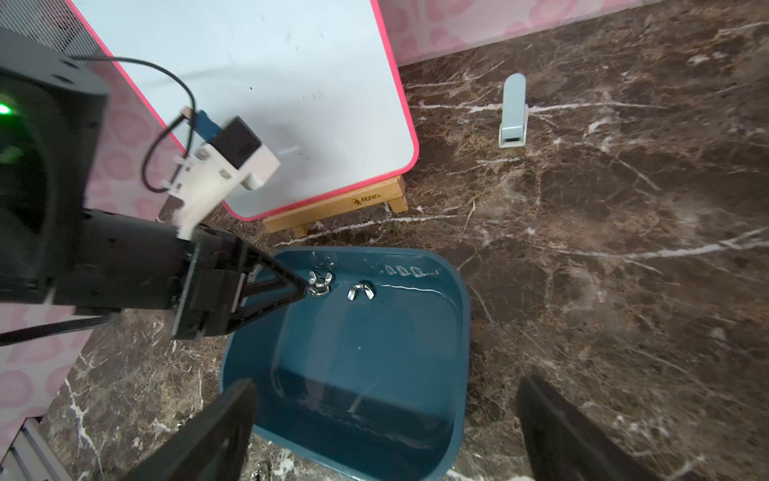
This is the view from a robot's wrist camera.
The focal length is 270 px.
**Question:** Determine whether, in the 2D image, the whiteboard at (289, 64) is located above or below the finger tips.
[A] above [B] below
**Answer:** A

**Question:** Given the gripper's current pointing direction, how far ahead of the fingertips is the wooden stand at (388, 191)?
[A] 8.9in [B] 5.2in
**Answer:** A

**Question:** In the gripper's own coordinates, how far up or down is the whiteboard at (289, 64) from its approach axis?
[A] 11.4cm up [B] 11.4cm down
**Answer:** A

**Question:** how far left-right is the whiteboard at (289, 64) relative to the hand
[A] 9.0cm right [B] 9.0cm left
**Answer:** B

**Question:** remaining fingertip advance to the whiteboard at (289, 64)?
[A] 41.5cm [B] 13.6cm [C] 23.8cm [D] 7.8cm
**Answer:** C

